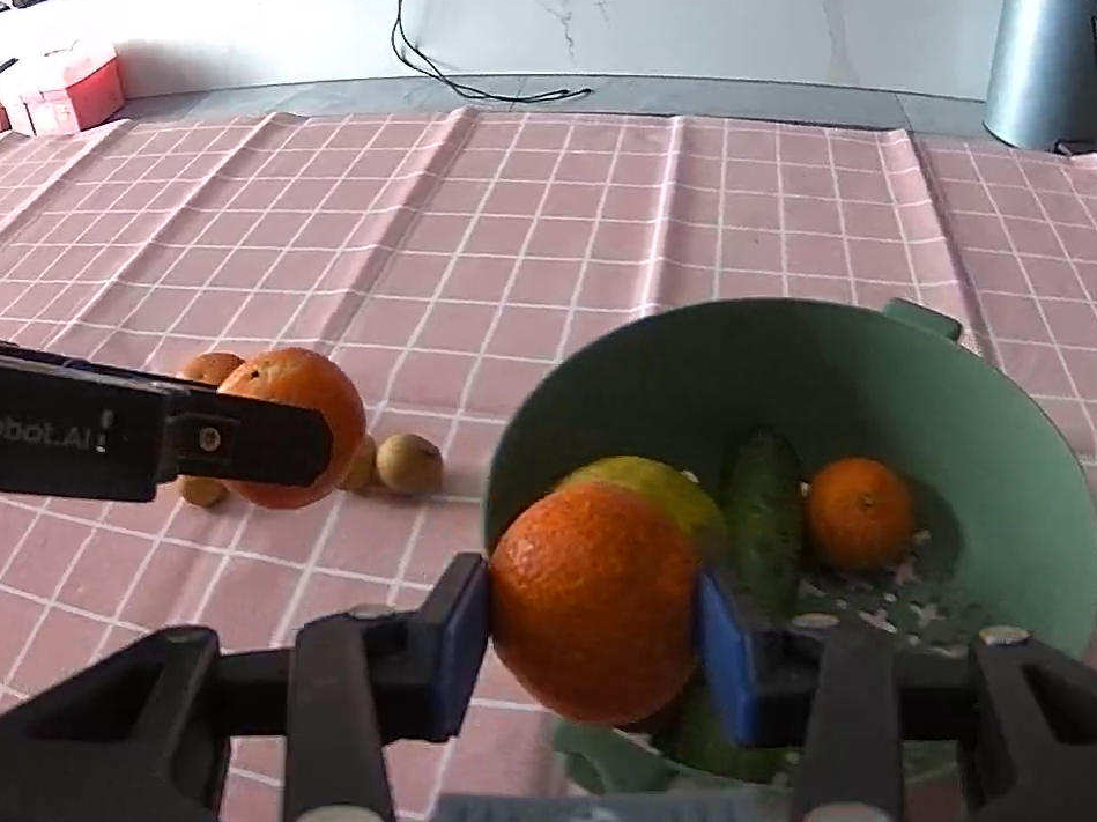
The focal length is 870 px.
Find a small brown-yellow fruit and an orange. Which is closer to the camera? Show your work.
Small brown-yellow fruit: at (407, 458), depth ≈ 34.7 cm
Orange: at (593, 572), depth ≈ 13.1 cm
Comparison: 13.1 < 34.7
Closer to the camera: orange
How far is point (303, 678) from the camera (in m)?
0.08
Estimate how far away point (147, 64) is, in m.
1.80
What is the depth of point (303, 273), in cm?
49.5
